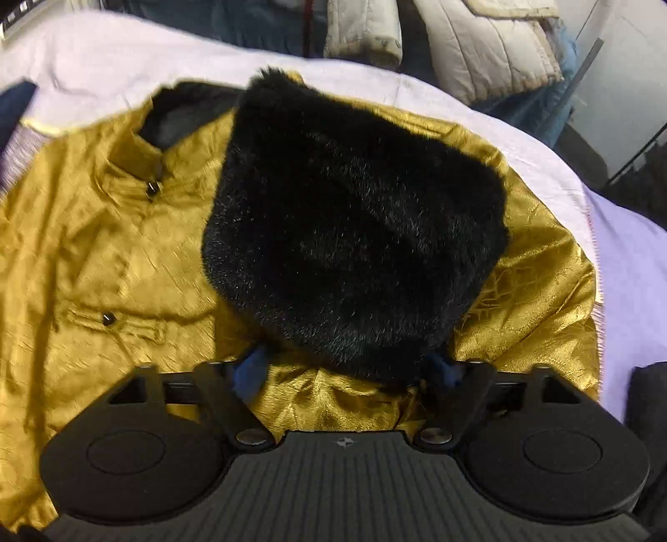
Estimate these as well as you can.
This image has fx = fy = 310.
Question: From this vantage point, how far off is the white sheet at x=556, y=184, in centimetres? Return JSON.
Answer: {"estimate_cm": 23.6}

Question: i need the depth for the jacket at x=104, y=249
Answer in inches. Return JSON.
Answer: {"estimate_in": 5.9}

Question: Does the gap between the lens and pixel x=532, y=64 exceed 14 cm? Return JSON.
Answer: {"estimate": true}

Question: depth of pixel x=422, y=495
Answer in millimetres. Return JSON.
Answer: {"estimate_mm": 41}

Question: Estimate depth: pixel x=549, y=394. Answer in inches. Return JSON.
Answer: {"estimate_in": 2.8}

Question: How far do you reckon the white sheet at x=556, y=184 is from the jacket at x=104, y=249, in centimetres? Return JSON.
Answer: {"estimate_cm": 36.6}

